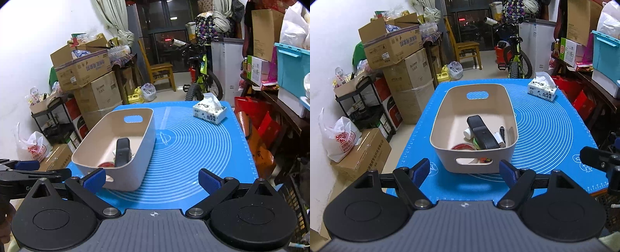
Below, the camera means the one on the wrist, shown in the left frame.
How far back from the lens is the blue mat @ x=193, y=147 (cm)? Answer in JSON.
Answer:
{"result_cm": 49.7}
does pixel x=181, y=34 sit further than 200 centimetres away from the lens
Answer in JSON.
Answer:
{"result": true}
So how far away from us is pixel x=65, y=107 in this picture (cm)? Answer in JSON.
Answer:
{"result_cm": 112.9}
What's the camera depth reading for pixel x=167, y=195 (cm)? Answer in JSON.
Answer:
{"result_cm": 36.3}
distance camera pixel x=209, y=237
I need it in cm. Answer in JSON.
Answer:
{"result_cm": 4.2}
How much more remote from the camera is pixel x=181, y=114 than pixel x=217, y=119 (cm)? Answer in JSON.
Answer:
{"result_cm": 13.9}
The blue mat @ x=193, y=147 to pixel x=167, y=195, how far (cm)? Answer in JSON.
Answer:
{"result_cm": 20.7}
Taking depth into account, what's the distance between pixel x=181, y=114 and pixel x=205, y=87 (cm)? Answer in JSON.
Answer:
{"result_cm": 54.5}
